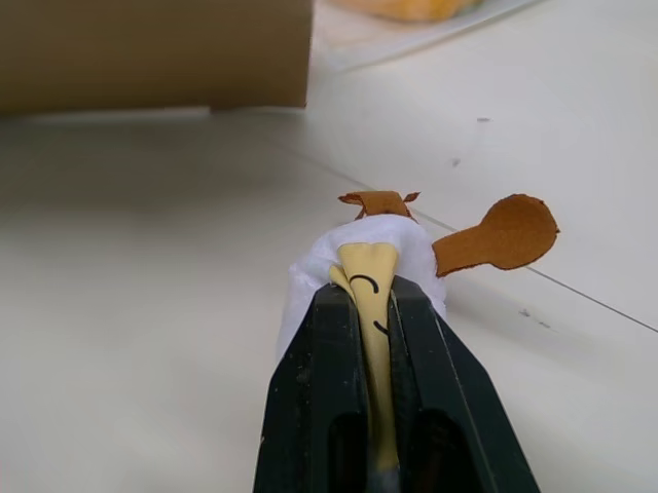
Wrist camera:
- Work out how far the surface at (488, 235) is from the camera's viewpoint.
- Maybe 11.0 centimetres.
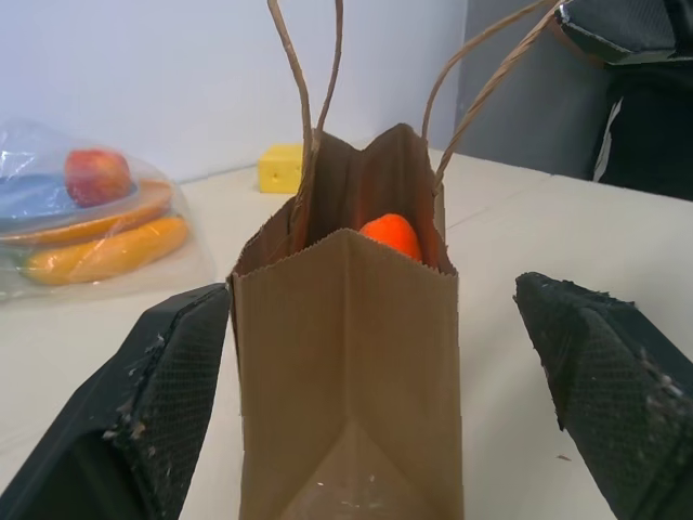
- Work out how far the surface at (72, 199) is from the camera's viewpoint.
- Maybe 44.5 centimetres.
